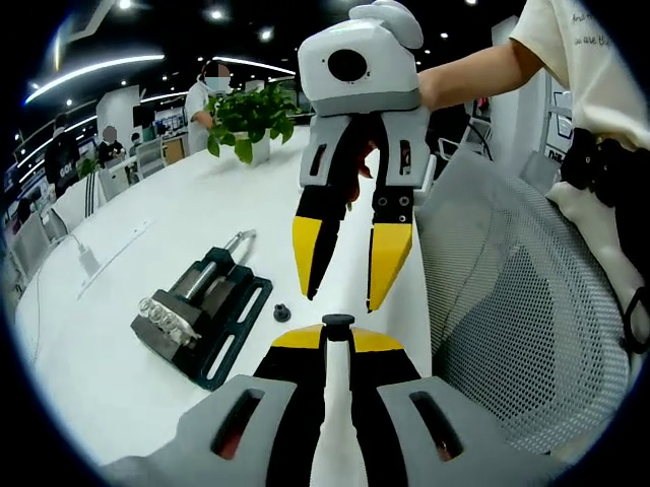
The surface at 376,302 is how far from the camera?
~10.7 centimeters.
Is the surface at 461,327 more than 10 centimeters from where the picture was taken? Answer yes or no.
Yes.
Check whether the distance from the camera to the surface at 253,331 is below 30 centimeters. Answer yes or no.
Yes.
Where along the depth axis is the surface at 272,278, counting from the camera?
~26.0 centimeters.
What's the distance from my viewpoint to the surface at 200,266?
~24.5 centimeters.
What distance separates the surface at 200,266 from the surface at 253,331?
~12.2 centimeters.
